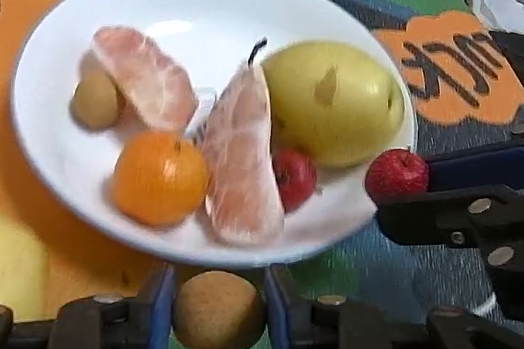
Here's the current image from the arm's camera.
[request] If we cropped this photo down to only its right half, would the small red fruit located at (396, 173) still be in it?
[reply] Yes
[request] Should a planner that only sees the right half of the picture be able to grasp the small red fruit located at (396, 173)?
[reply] Yes
